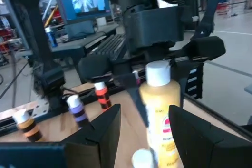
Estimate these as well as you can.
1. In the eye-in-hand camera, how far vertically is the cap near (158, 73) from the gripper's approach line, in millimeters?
8 up
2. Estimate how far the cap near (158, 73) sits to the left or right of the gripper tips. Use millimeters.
20 right
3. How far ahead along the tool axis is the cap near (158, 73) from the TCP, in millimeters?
69
